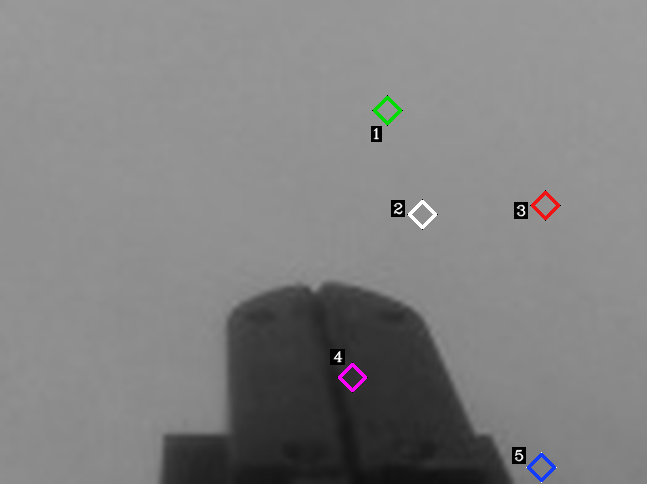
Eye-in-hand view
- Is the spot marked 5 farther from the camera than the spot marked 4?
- yep
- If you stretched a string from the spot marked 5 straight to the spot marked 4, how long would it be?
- Looks like 10.2 centimetres.
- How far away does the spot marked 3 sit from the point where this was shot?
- Roughly 22.1 centimetres.
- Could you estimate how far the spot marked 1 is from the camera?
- Depth: 23.1 centimetres.
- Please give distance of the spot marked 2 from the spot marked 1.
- Somewhere around 2.8 centimetres.
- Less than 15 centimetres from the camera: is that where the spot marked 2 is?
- nope
